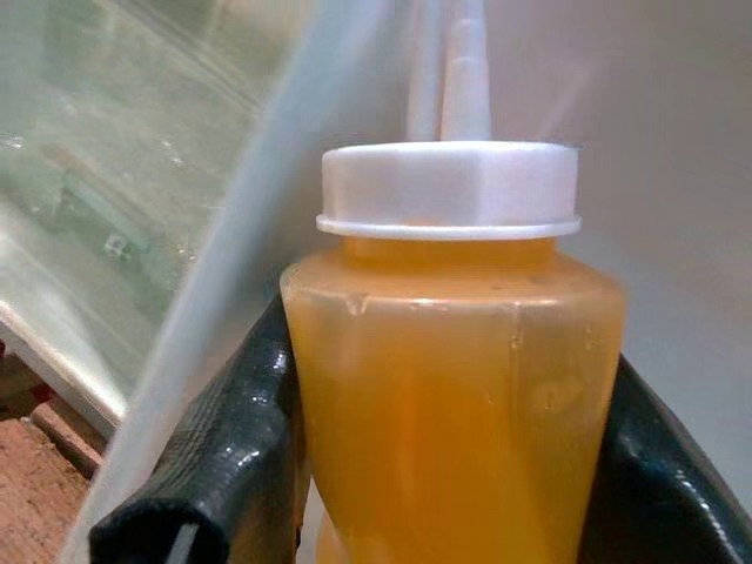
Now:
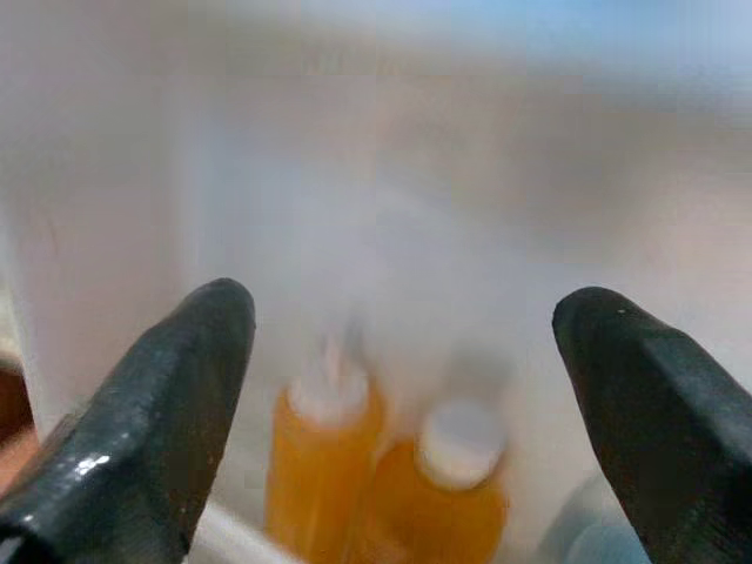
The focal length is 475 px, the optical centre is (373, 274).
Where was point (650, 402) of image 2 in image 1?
on the gripper
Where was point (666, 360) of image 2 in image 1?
on the gripper
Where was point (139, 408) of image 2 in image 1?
on the gripper
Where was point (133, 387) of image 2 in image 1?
on the gripper
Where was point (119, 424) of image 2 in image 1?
on the gripper
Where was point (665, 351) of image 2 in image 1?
on the gripper
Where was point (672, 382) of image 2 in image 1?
on the gripper
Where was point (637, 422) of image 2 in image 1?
on the gripper
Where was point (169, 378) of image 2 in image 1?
on the gripper
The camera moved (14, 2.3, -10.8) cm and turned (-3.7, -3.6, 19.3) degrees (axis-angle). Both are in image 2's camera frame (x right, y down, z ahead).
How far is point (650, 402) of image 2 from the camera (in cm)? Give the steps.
In image 1: it moves with the camera, so can't triangulate
Depth ≈ 6.7 cm
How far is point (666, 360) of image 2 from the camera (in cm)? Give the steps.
In image 1: it moves with the camera, so can't triangulate
Depth ≈ 6.8 cm
